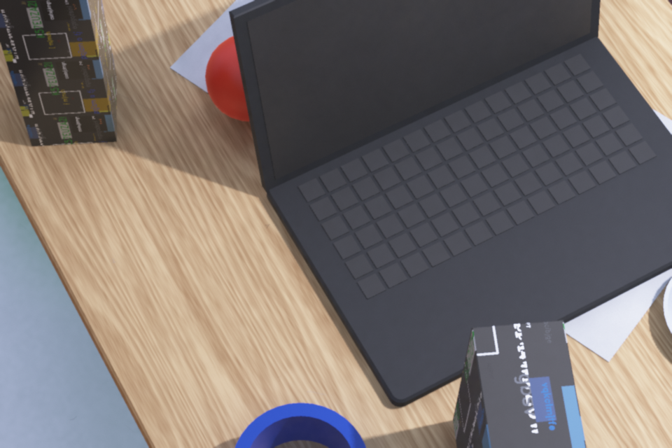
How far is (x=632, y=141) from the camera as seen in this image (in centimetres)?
127.2

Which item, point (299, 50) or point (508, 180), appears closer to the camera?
point (299, 50)

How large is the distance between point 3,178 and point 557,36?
3.628 ft

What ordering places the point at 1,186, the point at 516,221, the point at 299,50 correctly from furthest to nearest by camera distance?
the point at 1,186 → the point at 516,221 → the point at 299,50

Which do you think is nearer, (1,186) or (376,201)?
(376,201)

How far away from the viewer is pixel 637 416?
117.5 centimetres

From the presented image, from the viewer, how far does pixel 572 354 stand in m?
1.199

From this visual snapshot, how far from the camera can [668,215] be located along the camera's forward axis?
1.242m

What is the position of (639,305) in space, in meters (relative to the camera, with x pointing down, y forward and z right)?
(0.062, 1.217, 0.231)

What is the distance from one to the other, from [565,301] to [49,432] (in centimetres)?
99.5

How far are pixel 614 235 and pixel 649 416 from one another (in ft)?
0.477

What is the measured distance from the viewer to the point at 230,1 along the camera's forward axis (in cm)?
134.9

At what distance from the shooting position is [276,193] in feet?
4.094

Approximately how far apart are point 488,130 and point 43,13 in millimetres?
368

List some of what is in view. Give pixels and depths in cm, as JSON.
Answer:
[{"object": "laptop", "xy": [453, 167], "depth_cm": 125.9}]

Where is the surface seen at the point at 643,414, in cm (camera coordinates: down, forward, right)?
(14.0, 117.6, 22.7)

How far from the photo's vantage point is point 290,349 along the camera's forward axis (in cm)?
119.8

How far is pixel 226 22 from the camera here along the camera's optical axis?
133.7 centimetres
